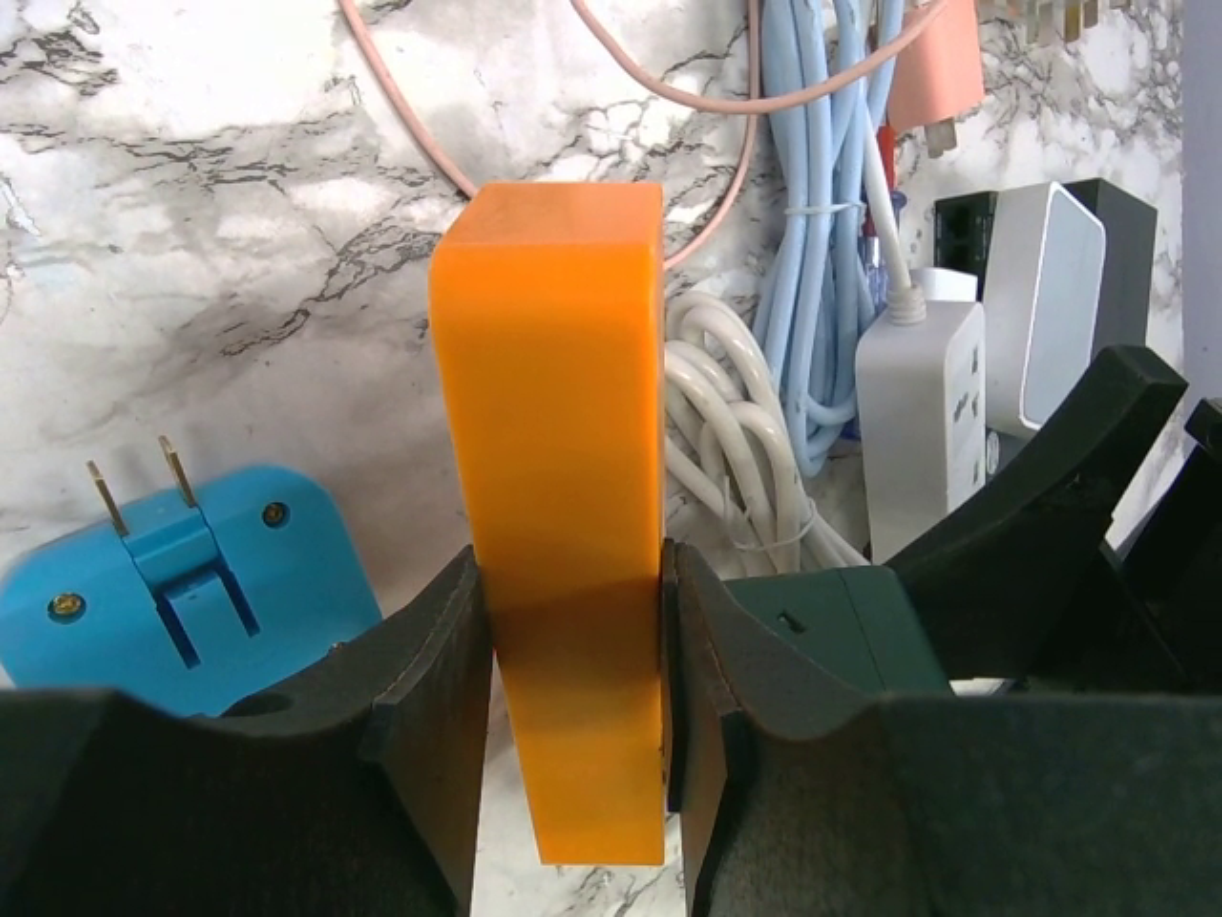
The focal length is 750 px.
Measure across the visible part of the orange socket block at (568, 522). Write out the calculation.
Physical size ≈ 3.0 cm
Opposite edges: (470, 524), (661, 522)
Apparent size = sqrt((661 - 470)^2 + (524 - 522)^2) = 191 px
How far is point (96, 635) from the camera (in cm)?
14.1
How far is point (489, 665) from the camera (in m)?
0.13
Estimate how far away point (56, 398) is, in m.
0.15
